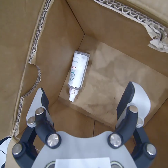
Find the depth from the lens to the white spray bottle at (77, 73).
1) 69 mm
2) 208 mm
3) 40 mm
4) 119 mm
2
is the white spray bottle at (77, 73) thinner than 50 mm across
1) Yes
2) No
1
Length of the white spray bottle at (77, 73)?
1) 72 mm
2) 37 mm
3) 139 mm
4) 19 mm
3
